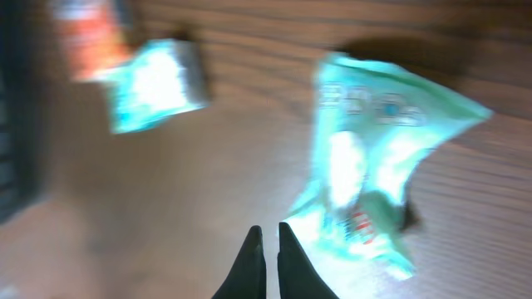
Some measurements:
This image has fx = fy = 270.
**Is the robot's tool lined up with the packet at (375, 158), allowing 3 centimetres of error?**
no

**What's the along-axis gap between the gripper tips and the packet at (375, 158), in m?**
0.050 metres

